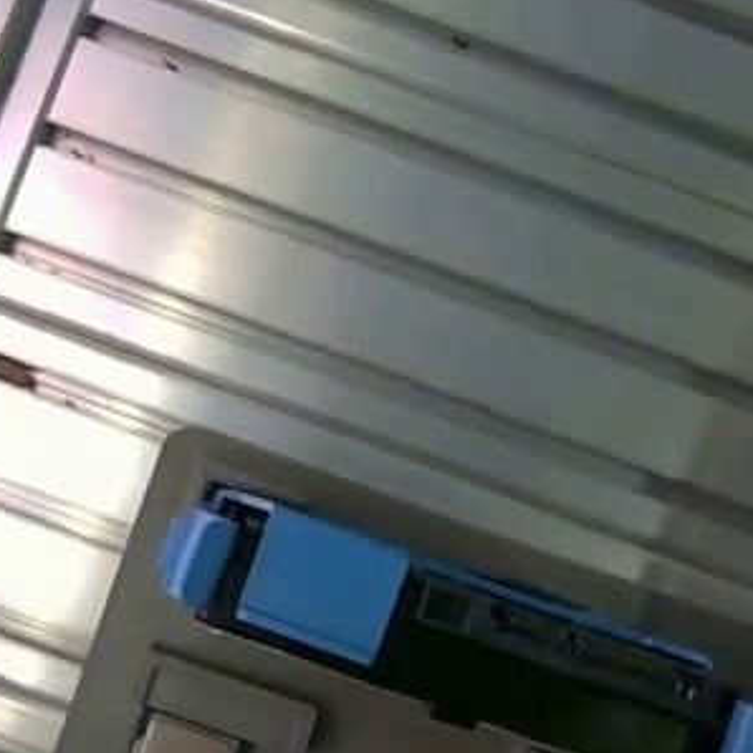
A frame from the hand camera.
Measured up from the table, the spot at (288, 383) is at 0 centimeters.
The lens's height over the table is 34 centimeters.
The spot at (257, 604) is 16 centimeters above the table.
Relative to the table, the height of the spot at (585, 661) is 15 centimeters.
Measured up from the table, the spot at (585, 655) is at 15 centimeters.
